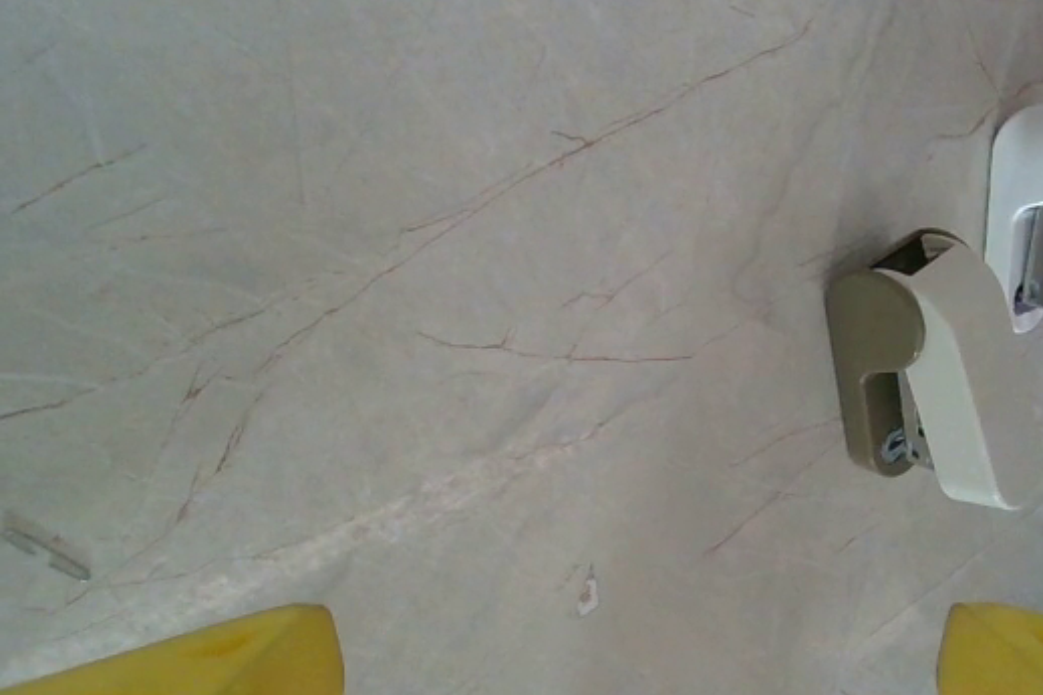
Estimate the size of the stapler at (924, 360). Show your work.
Actual span ≈ 6.2 cm
Edge pixels: (895, 248), (960, 500)
Span in pixels = √((960 - 895)² + (500 - 248)²) = 260 px
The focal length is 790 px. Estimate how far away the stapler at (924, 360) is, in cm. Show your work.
Depth = focal length · actual span / span in pixels = 790 · 6.2 / 260 = 18.8 cm
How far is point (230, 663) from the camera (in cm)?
7.4
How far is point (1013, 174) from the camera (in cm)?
21.4
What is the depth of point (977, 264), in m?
0.177
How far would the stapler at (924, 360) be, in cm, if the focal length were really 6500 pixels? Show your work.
Depth = focal length · actual span / span in pixels = 6500 · 6.2 / 260 = 155.0 cm
